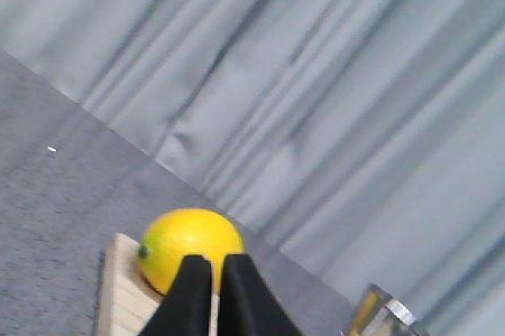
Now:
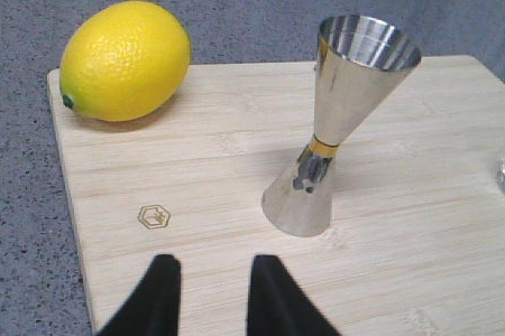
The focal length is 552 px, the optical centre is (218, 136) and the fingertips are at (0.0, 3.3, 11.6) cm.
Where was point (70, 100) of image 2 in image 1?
[147, 251]
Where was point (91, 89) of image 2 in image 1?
[168, 249]
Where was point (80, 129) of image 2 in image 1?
[130, 281]
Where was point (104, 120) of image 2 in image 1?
[148, 286]
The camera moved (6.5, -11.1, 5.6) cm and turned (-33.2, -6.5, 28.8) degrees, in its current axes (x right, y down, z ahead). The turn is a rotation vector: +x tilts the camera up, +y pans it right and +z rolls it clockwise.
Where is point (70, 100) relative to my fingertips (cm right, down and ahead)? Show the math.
Match in image 1: (147, 251)
Lens distortion: small
Without the rotation = (147, 251) rotated by (33.2, 6.5, -28.8) degrees = (191, -61)
Parallax in y = -61 - 100 = -161 px
Pixels from centre = -61 - 136 = -197 px
Depth = (focal length * move down - pixels from centre * move ahead) / parallax = (552 * (-11.1) - (-197) * 5.6) / (-161) = (-6127.2 - (-1103.2)) / (-161) = -5024 / (-161) = 31.2 cm
Right of the camera = (x - centre x) * depth / focal length = (70 - 218) * 31.2 / 552 = -8.4 cm
Down from the camera = (y - centre y) * depth / focal length = (100 - 136) * 31.2 / 552 = -2.0 cm
Offset = (right, down, depth) - fingertips = (-8.4, -2.0, 31.2) - (0.0, 3.3, 11.6) = (-8.4, -5.3, 19.6) cm
Would closing now pinch that exact spot? no
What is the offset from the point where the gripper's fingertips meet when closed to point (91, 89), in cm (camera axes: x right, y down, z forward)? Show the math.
Match in image 1: (168, 249)
Lens distortion: small
Without the rotation = (168, 249) rotated by (33.2, 6.5, -28.8) degrees = (209, -74)
Parallax in y = -74 - 89 = -163 px
Pixels from centre = -74 - 136 = -210 px
Depth = (focal length * move down - pixels from centre * move ahead) / parallax = (552 * (-11.1) - (-210) * 5.6) / (-163) = (-6127.2 - (-1176)) / (-163) = -4951.2 / (-163) = 30.4 cm
Right of the camera = (x - centre x) * depth / focal length = (91 - 218) * 30.4 / 552 = -7.0 cm
Down from the camera = (y - centre y) * depth / focal length = (89 - 136) * 30.4 / 552 = -2.6 cm
Offset = (right, down, depth) - fingertips = (-7.0, -2.6, 30.4) - (0.0, 3.3, 11.6) = (-7.0, -5.9, 18.8) cm
Would closing now pinch that exact spot? no
